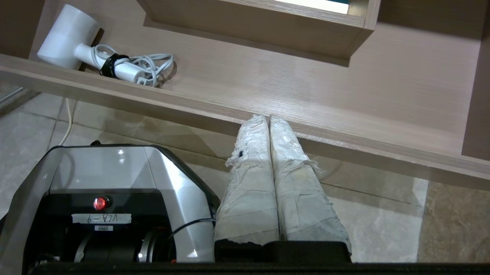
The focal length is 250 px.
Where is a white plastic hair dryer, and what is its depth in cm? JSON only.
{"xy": [65, 50], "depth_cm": 47.3}
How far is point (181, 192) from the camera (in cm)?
51.3
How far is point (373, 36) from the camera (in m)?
0.506
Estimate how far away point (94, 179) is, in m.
0.510
